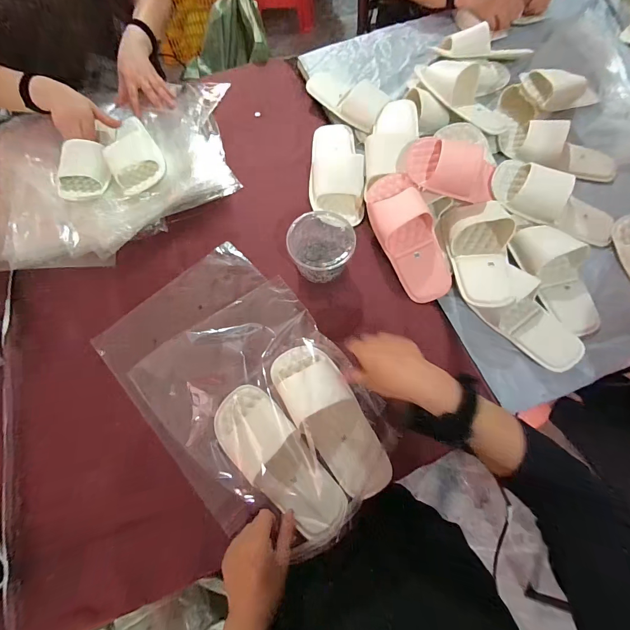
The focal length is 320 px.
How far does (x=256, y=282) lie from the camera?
0.578 m

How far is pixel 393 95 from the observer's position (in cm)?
72.7

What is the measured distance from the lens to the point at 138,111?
684mm

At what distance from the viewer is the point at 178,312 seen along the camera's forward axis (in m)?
0.554

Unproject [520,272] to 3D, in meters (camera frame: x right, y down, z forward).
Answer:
(0.335, -0.069, 0.514)

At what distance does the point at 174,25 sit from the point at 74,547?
204.5cm

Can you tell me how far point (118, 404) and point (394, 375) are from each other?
0.432 meters

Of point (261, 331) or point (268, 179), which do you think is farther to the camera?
point (268, 179)

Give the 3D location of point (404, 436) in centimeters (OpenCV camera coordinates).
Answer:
(13.5, 18.2, 47.3)

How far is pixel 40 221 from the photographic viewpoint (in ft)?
1.977

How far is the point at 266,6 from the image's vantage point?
160.4 cm

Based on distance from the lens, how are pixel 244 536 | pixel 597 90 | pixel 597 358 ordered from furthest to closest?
pixel 597 90 > pixel 597 358 > pixel 244 536

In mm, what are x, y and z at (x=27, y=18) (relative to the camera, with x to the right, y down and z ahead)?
(-584, -601, 640)

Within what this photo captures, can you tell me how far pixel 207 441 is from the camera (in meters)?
0.465

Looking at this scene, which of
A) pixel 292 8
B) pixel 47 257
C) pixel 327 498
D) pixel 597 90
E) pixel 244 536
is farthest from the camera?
pixel 292 8

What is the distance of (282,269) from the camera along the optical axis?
0.584 meters

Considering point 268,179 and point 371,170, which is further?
point 268,179

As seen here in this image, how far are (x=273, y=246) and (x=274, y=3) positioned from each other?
1765 millimetres

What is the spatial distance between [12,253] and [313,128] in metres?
0.644

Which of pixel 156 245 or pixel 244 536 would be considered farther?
pixel 156 245

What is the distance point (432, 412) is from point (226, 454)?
303 mm

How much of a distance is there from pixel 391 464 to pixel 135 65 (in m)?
0.916

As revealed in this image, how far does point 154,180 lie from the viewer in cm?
61.6
